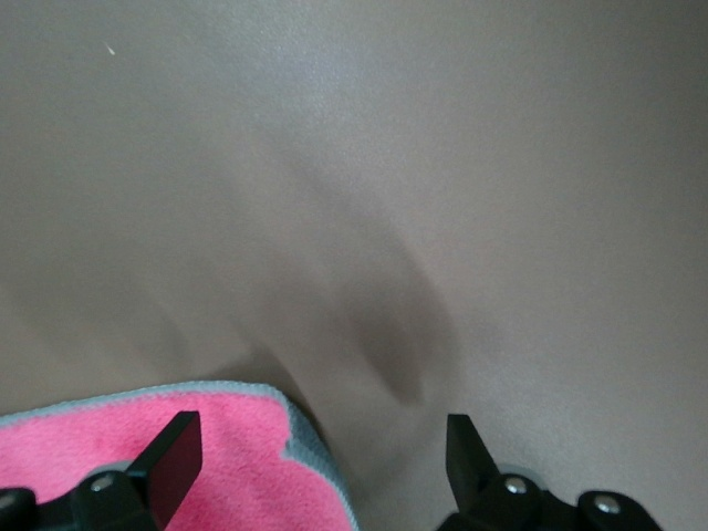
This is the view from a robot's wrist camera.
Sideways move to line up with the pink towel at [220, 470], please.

Probably 43 millimeters left.

